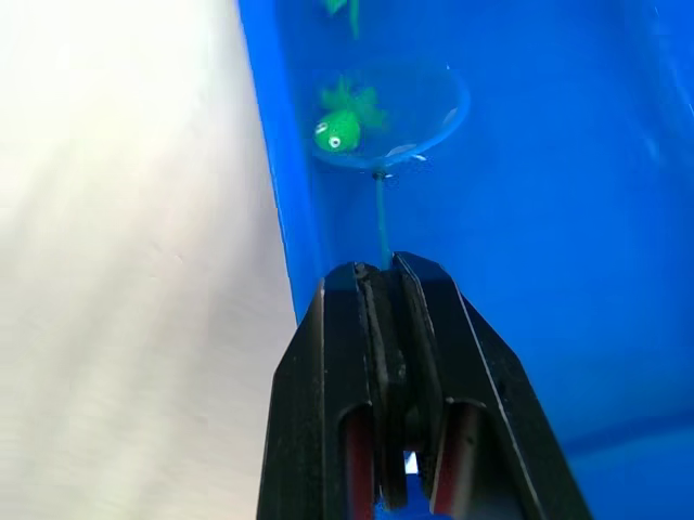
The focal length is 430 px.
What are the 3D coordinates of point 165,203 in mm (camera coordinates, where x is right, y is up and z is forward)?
(-88, 26, 204)

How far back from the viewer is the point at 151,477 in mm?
172

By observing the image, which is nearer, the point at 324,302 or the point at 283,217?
the point at 324,302

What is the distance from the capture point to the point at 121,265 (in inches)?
7.72

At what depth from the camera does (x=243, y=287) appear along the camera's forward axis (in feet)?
0.631

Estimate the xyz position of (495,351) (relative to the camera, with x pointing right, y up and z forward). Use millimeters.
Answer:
(22, -14, 62)

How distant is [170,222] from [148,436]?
0.095 meters

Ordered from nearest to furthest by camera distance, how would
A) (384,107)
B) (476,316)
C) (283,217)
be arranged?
(476,316)
(283,217)
(384,107)

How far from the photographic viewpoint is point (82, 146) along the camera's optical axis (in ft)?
0.700

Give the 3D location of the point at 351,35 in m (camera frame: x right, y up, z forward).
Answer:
(0.002, 0.093, 0.177)

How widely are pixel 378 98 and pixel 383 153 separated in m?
0.024

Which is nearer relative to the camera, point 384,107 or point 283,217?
point 283,217

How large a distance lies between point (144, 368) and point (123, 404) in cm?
1.7

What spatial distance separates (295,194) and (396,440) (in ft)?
0.281

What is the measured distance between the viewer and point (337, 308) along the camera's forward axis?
0.069 meters

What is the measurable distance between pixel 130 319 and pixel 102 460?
5.9cm

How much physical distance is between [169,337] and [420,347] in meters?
0.154

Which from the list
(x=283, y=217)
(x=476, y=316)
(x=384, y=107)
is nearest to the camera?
(x=476, y=316)

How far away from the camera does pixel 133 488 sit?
0.560ft

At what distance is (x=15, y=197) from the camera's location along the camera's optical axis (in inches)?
8.01

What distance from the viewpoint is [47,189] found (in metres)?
0.206

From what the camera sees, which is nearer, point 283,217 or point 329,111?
point 283,217

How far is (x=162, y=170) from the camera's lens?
20.8 centimetres
